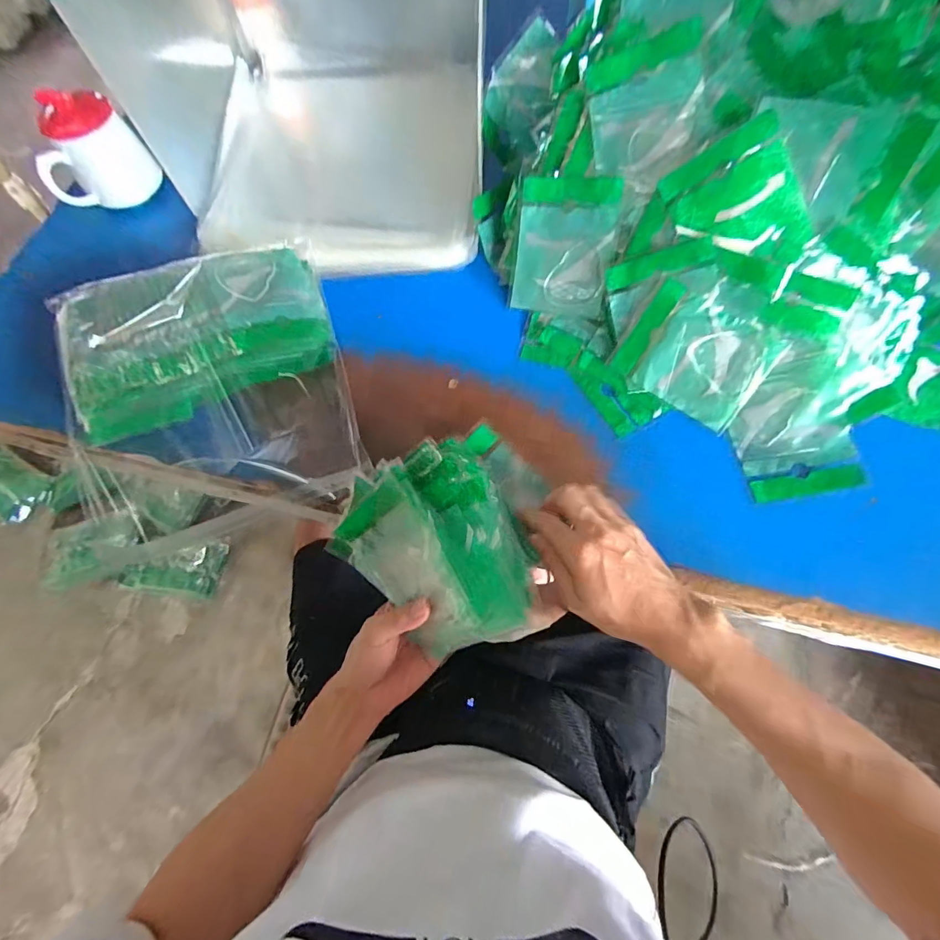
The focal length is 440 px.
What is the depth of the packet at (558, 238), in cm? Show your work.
Opposite edges: (566, 176), (566, 317)
Actual span ≈ 15.3 cm
Apparent span = 317 - 176 = 141 px
Depth = focal length · actual span / apparent span = 440 · 15.3 / 141 = 47.7 cm
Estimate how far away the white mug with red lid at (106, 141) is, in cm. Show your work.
Opposite edges: (36, 171), (163, 171)
Actual span ≈ 15.2 cm
Apparent span = 163 - 36 = 127 px
Depth = focal length · actual span / apparent span = 440 · 15.2 / 127 = 52.7 cm
